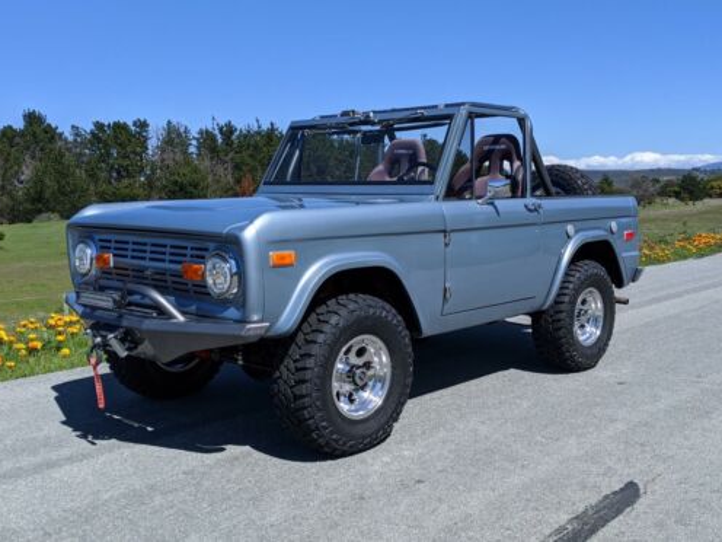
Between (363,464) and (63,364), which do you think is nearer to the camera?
(363,464)

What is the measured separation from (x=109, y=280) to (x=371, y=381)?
65.9 inches

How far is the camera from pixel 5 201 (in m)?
75.8

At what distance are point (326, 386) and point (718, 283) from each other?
9328 mm

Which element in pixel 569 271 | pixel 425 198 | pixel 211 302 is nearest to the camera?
pixel 211 302

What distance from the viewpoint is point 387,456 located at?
463 cm

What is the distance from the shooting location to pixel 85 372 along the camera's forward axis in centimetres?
662

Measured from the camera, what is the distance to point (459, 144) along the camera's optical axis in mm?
5721

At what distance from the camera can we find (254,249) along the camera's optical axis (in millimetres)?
4117

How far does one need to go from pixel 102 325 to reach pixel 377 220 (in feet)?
5.64

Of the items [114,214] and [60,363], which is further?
[60,363]

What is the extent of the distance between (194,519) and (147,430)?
148 centimetres

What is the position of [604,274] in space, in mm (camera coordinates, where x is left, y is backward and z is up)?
(-1993, -6711, -30)

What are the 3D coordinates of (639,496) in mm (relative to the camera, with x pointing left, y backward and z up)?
(-1357, -3993, -1094)

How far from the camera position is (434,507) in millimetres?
3882

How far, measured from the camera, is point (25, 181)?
7770 centimetres

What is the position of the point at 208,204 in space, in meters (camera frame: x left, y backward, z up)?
(0.95, -5.15, 0.41)

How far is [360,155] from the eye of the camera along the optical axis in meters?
6.18

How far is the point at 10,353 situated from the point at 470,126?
4.52 metres

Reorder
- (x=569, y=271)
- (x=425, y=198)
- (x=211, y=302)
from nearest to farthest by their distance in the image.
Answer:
1. (x=211, y=302)
2. (x=425, y=198)
3. (x=569, y=271)

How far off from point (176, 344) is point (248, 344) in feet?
1.43

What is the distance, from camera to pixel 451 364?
272 inches

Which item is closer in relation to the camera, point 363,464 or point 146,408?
point 363,464
